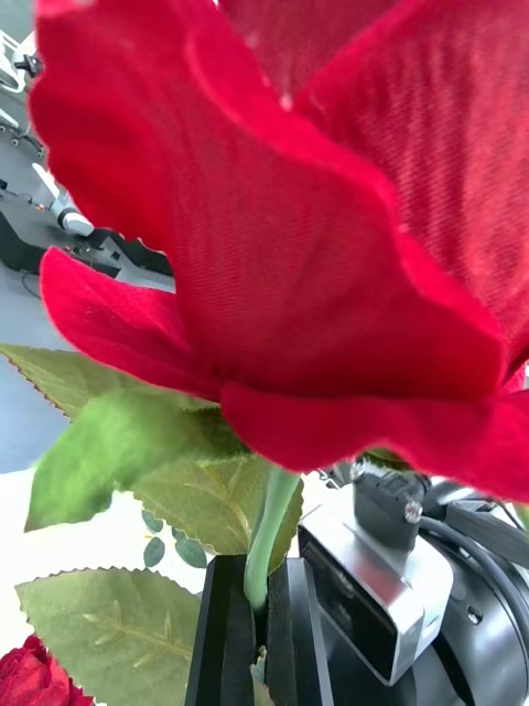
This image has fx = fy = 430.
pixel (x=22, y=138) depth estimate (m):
4.1
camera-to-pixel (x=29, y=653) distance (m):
0.3
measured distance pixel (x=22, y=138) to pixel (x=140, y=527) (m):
4.7
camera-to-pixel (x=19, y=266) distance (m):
2.4
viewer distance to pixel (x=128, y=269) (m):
3.4
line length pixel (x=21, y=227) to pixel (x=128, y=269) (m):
1.1
